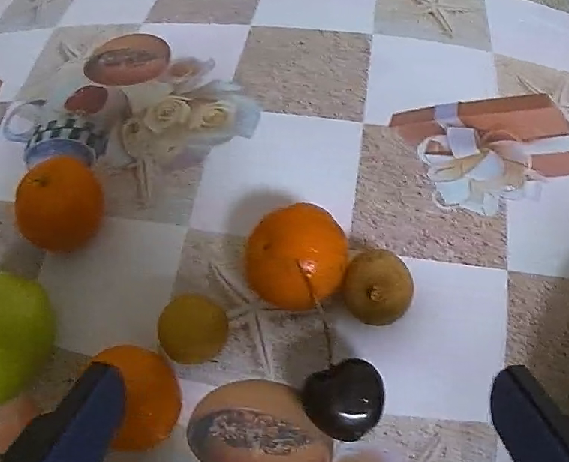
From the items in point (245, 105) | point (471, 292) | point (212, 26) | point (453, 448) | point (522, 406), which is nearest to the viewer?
point (522, 406)

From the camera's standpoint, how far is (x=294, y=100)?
8.37 inches

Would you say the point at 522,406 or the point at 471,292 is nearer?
the point at 522,406

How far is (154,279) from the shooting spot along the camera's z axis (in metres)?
0.183

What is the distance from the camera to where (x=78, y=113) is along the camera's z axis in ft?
0.727

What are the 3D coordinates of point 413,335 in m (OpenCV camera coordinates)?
(0.048, 0.039, 0.165)

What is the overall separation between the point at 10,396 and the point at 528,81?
28.2cm

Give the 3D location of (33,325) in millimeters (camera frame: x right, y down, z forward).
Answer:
(-95, 35, 153)

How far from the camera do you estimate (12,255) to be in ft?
0.632

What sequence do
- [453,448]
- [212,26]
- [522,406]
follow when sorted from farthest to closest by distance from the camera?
[212,26] → [453,448] → [522,406]

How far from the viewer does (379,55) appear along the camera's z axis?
0.221 metres

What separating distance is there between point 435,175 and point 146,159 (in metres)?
0.130

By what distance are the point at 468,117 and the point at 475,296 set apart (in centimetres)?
8.7

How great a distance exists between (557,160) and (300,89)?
12.9 centimetres

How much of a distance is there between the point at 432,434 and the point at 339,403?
42 mm

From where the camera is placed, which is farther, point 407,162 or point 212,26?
point 212,26

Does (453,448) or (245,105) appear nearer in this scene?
(453,448)

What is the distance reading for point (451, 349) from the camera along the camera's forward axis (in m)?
0.162

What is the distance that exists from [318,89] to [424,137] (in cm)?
5.6

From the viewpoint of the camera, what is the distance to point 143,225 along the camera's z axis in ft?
0.634

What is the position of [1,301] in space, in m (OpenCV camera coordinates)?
(-0.106, 0.026, 0.148)

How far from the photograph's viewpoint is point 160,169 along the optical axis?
0.668ft

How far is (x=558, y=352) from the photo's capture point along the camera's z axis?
156mm
